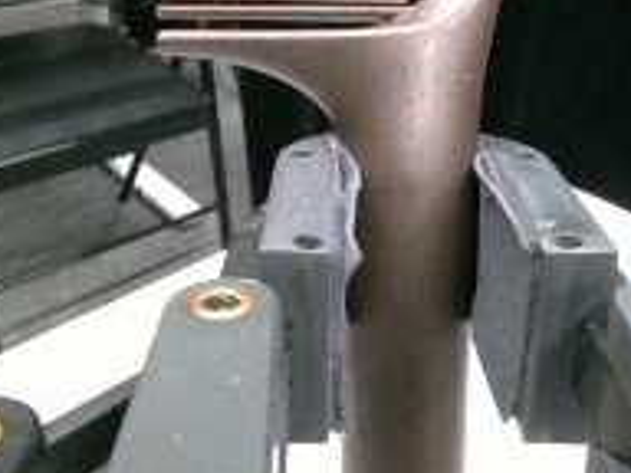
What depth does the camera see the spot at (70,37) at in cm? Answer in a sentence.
The spot at (70,37) has a depth from the camera of 125.4 cm.
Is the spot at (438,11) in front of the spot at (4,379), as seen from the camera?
Yes.
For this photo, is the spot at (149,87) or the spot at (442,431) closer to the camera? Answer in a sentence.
Comparing how far the spot at (149,87) and the spot at (442,431) are from the camera, the nearer is the spot at (442,431).
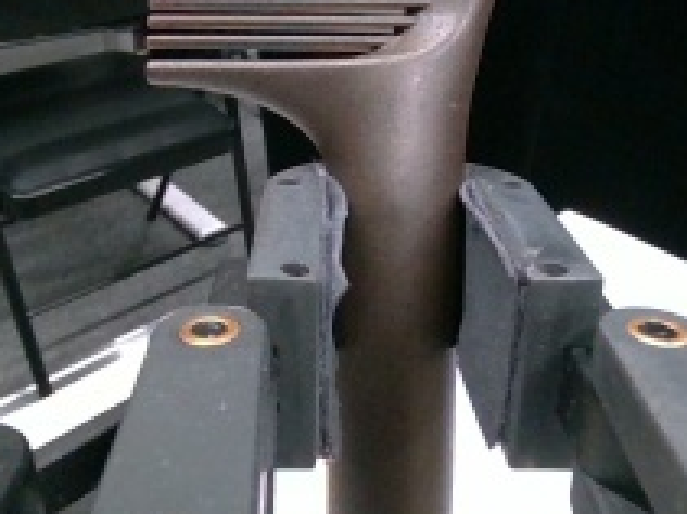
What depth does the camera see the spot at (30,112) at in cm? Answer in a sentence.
The spot at (30,112) has a depth from the camera of 110.0 cm.
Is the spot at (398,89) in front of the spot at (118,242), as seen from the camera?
Yes.
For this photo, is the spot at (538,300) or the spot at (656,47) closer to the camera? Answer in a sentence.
Comparing how far the spot at (538,300) and the spot at (656,47) are from the camera, the nearer is the spot at (538,300).
